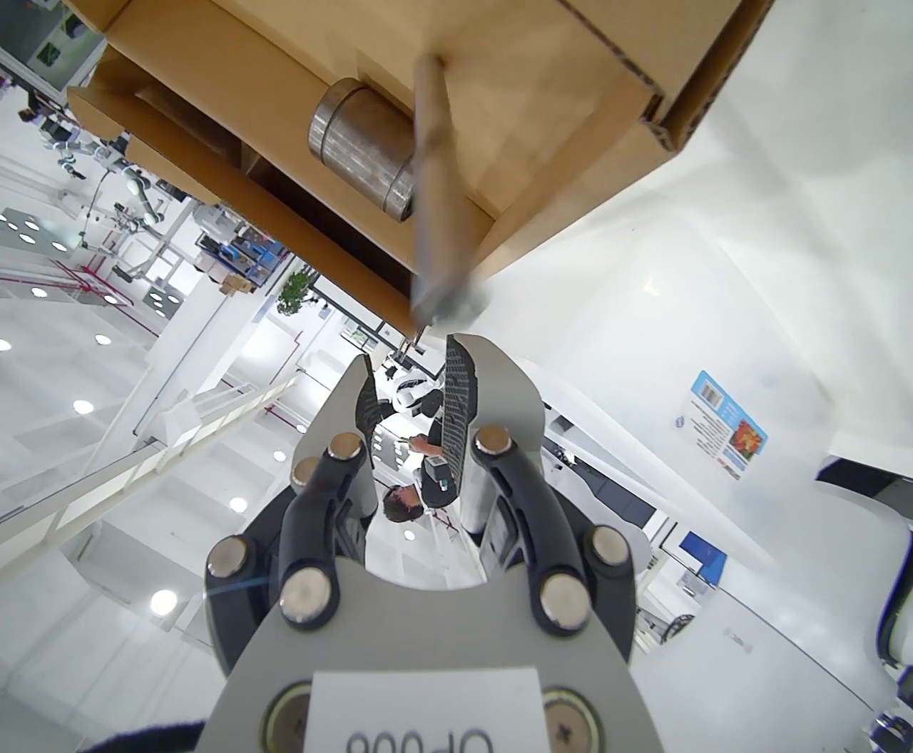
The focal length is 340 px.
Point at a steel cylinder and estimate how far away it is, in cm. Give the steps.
Location: (361, 141)
Endpoints: (346, 182), (403, 108)
Size in the image = √((403 − 346)² + (182 − 108)²) = 93 px
True size ≈ 5.4 cm
Distance from the camera = focal length × true size / size in the image = 340 × 5.4 / 93 = 19.7 cm
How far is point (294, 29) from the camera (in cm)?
18.3
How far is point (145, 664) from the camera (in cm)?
208.4
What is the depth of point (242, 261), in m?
5.508
